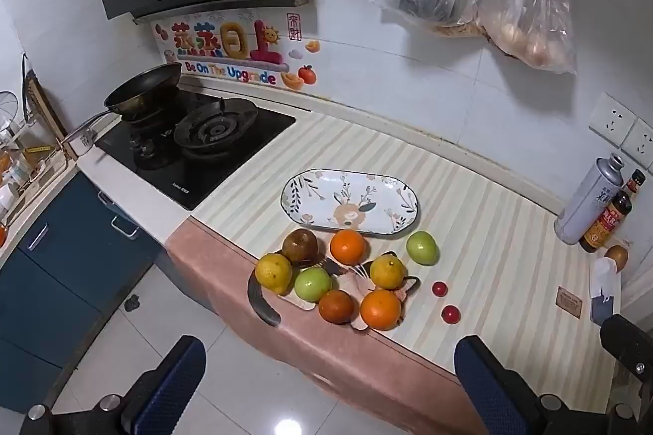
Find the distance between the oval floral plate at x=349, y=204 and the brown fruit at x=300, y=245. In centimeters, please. 16.3 centimeters
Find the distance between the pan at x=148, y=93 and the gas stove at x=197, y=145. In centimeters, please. 34.0 centimeters
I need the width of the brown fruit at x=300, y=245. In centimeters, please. I'd estimate 6.6 centimeters.
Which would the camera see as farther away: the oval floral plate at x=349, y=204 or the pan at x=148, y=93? It's the pan.
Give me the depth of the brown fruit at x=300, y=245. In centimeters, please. About 51.6 centimeters.
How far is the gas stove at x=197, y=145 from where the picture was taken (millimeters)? Its depth is about 696 millimeters.
